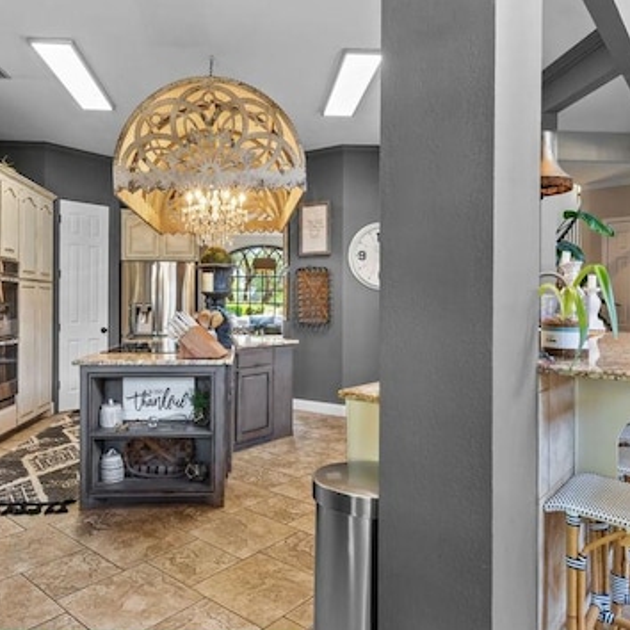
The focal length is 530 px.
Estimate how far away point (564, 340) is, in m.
1.566
